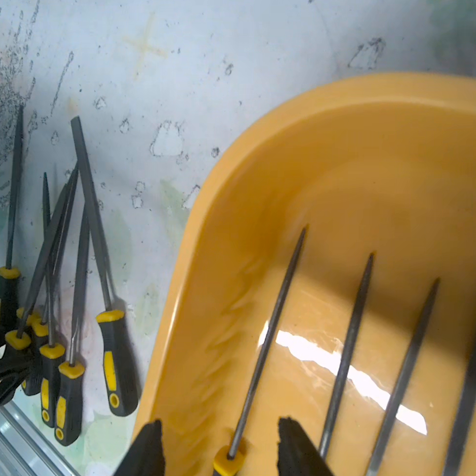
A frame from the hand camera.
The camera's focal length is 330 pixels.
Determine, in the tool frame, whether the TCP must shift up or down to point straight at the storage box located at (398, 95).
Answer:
up
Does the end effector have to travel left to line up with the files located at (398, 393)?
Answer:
no
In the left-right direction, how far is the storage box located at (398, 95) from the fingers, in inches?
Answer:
1.5in right
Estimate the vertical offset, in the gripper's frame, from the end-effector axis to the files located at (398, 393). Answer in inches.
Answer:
0.8in down
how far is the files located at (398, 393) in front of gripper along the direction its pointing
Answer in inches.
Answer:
1.3in
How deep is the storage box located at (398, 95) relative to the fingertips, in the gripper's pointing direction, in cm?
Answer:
1.4cm
